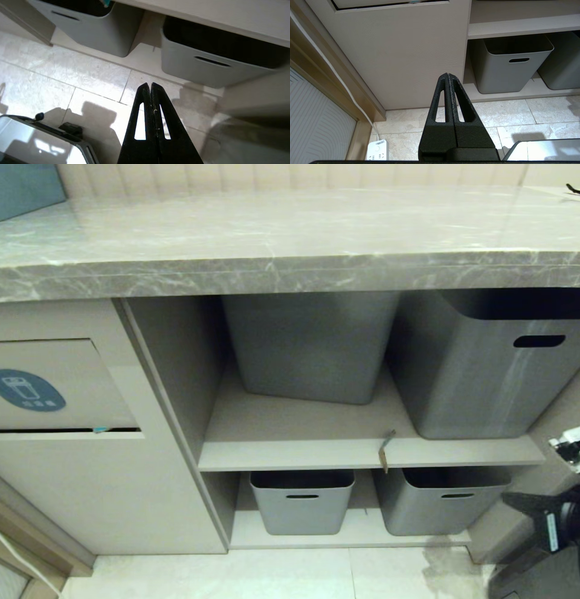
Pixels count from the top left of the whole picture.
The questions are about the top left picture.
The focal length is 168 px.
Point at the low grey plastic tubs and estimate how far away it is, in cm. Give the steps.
Location: (213, 62)
Edge pixels: (161, 43), (270, 73)
Apparent span = sqrt((270 - 161)^2 + (73 - 43)^2) = 113 px
True span: about 23.2 cm
Depth = focal length * true span / apparent span = 168 * 23.2 / 113 = 34.5 cm
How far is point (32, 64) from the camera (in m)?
0.752
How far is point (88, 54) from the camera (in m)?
0.709
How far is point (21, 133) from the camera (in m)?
0.446
